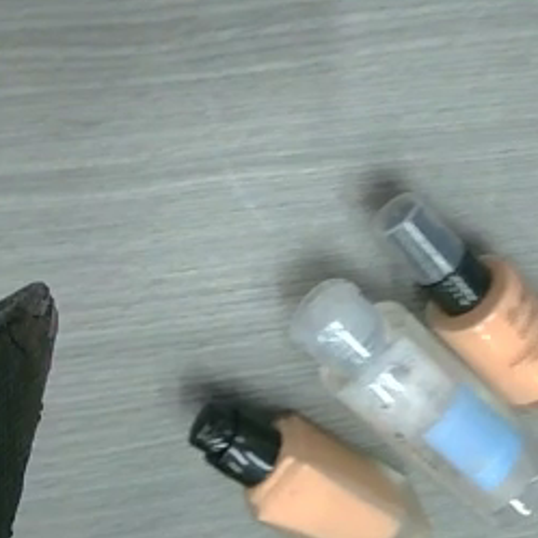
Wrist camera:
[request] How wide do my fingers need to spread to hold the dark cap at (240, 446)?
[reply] 3.2 cm
